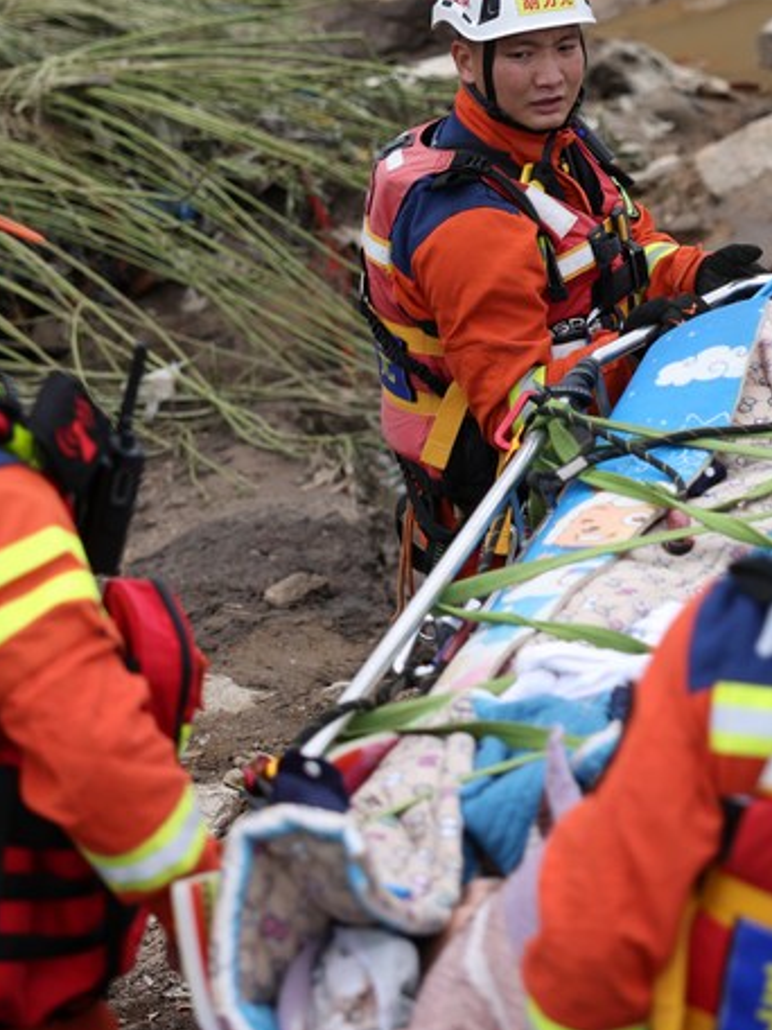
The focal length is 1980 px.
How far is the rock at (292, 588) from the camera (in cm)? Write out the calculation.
Opposite edges: (265, 603), (325, 576)
Physical size ≈ 17.8 cm
Size in the image = √((325 − 265)² + (603 − 576)²) = 66 px
Depth = focal length × physical size ÷ size in the image = 1980 × 17.8 ÷ 66 = 534.0 cm
